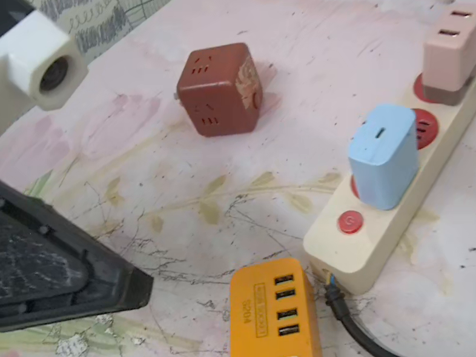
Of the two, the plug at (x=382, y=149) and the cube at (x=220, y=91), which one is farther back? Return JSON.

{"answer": "cube"}

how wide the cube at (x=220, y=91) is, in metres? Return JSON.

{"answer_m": 0.075}

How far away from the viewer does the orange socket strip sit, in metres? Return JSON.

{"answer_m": 0.247}

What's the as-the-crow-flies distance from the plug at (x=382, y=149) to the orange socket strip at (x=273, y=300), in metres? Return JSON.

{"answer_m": 0.104}

